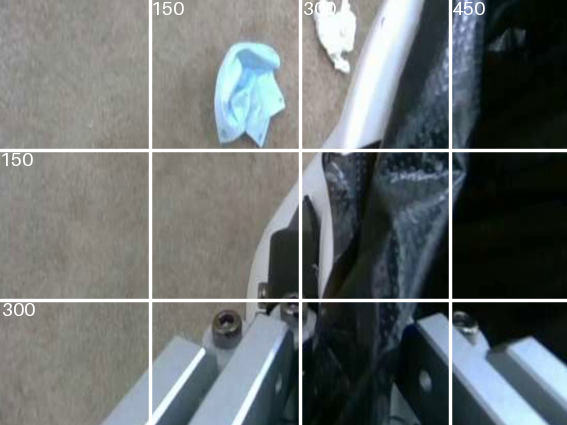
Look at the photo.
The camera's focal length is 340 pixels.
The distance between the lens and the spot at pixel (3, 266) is 29.6 cm.
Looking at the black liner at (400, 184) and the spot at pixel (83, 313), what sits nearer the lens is the black liner at (400, 184).
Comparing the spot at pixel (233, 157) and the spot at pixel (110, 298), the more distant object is the spot at pixel (233, 157).
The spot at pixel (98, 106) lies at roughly 35.7 cm from the camera.
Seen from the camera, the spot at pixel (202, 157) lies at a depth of 40.6 cm.
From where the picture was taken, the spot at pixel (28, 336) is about 29.6 cm away.
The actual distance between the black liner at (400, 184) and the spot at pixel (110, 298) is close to 32.5 cm.
